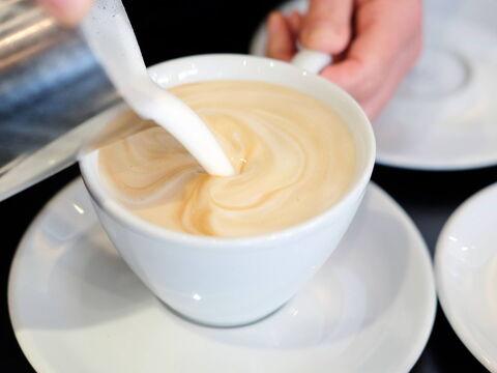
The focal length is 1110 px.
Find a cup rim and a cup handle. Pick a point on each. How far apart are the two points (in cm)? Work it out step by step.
Cup rim: pixel (236, 240), depth ≈ 36.4 cm
Cup handle: pixel (312, 60), depth ≈ 47.9 cm
Difference in the image plane ≈ 7.9 cm
Depth difference = 47.9 - 36.4 = 11.5 cm
Total distance = √(difference in the image plane² + depth difference²) = √(7.9² + 11.5²) = 14.0 cm
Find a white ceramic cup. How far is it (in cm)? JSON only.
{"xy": [233, 260], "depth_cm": 37.0}
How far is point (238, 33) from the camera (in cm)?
61.2
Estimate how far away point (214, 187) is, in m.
0.398
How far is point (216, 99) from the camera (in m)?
0.443
